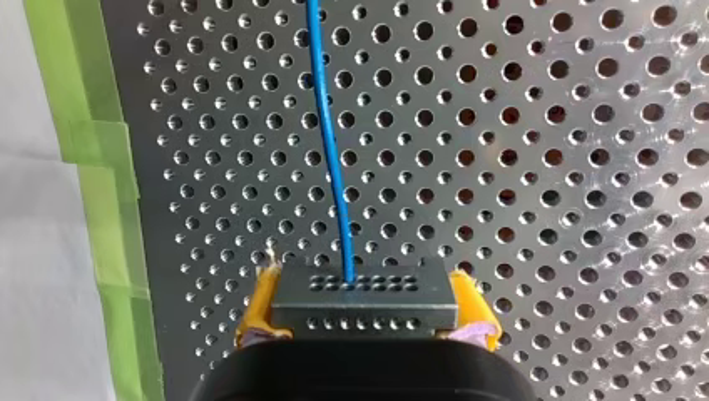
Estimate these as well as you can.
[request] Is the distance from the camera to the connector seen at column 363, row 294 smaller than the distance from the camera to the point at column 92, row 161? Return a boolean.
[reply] True
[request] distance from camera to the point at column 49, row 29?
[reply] Looks like 0.286 m.
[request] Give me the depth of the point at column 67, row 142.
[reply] It's 0.308 m away.
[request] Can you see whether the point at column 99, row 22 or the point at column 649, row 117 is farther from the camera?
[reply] The point at column 99, row 22 lies farther out.
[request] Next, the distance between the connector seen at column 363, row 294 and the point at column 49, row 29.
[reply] The distance is about 0.278 m.
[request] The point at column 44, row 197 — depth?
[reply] Roughly 0.329 m.
